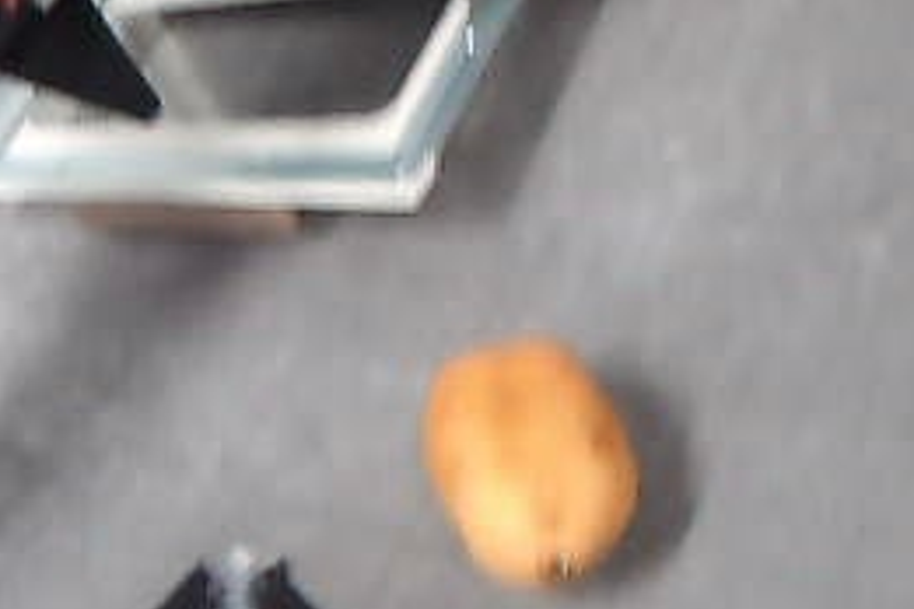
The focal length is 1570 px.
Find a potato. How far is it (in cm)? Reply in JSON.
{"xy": [530, 453], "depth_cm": 48.9}
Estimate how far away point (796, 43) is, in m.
0.612
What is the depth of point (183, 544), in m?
0.618
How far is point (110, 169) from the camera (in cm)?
71.4
